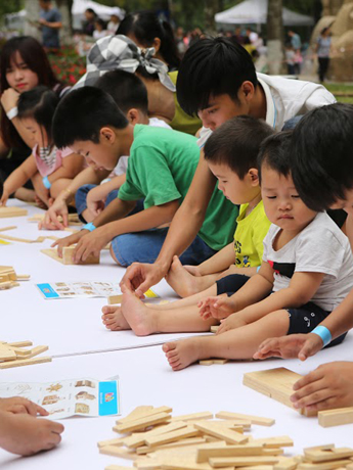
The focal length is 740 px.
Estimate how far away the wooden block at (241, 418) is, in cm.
197.8
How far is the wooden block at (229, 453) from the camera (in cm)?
173.1
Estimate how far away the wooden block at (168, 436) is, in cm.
184.4
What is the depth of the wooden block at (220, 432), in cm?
183.4
